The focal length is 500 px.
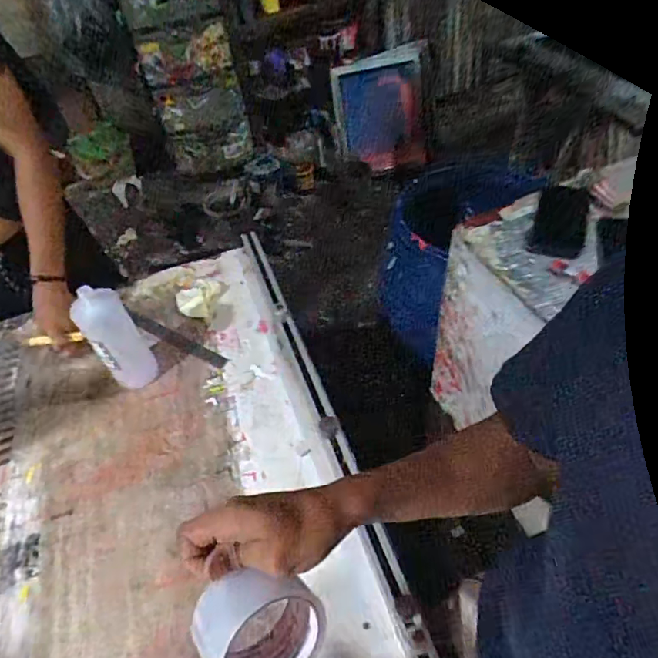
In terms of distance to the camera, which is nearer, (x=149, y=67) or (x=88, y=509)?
(x=88, y=509)

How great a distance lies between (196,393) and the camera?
0.968m

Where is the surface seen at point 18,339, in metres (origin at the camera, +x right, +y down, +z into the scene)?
(-0.678, 0.023, 1.097)

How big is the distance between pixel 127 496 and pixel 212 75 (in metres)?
1.984

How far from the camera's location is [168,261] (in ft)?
8.330

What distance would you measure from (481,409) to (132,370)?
675 millimetres

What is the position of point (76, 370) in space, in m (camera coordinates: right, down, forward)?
(-0.510, 0.085, 1.015)

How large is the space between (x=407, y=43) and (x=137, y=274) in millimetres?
1757

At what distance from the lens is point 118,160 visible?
235.7 centimetres

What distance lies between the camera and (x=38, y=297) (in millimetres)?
988

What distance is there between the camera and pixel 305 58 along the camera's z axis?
261.4 centimetres

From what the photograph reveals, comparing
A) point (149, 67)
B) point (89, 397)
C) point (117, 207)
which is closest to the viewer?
point (89, 397)

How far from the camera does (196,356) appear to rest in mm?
1022

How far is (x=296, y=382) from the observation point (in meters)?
0.950

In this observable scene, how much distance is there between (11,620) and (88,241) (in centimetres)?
194.0

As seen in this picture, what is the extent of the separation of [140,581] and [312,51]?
244.4 centimetres

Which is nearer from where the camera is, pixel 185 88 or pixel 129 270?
pixel 185 88

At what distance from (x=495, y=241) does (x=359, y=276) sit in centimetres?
63.4

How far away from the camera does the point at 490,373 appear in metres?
0.894

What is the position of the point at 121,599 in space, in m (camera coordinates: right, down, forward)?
(-0.303, 0.394, 0.734)

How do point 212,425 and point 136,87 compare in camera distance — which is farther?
point 136,87

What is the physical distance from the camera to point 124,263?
248.4 cm

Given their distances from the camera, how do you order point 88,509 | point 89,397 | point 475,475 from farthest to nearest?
point 89,397
point 88,509
point 475,475
